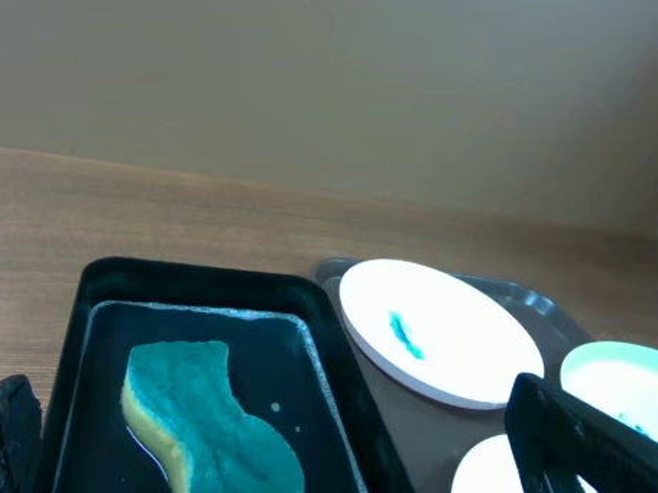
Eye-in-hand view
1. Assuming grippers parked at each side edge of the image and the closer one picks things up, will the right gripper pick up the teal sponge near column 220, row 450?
No
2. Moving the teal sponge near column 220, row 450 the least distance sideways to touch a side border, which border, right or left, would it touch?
Left
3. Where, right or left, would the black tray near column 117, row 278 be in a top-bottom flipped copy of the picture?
Left
